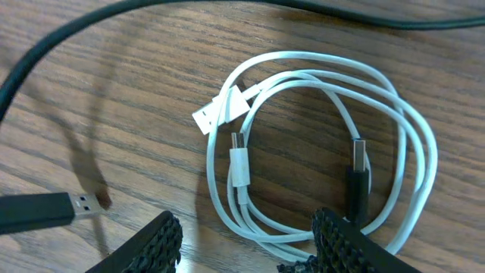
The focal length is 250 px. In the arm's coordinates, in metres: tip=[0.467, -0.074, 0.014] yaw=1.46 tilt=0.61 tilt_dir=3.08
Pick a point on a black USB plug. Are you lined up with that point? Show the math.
Black USB plug: at (31, 211)
Where the gripper would land if it went straight down: (243, 215)
Gap right in the image ≈ -0.073 m
Gap up in the image ≈ 0.006 m
Image right, in the arm's axes = (cos(yaw), sin(yaw)) = (cos(1.46), sin(1.46)) = (0.111, 0.994)
Image up, in the arm's axes = (-sin(yaw), cos(yaw)) = (-0.994, 0.111)
Move = gap right × image right + gap up × image up = -0.073 × (0.111, 0.994) + 0.006 × (-0.994, 0.111) = (-0.014, -0.072) m
Goal = tip + move = (0.467, -0.074) + (-0.014, -0.072) = (0.453, -0.146) m
Distance to move = √((-0.014)² + (-0.072)²) = 0.073 m
Lined up (within 0.02 m)? 0.073 ≥ 0.02, so no
